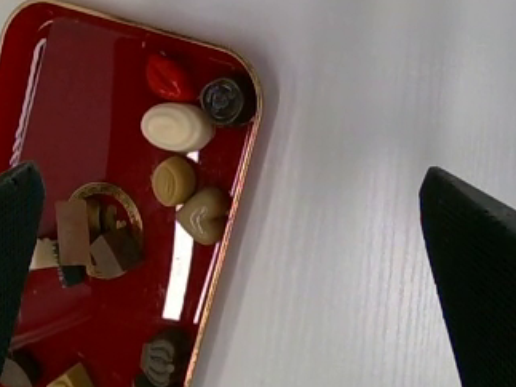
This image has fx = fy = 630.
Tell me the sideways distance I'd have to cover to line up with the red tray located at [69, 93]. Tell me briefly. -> Looks like 4 in left.
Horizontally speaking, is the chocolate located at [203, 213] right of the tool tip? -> No.
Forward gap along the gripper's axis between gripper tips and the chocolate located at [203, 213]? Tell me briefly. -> It's 3 in.
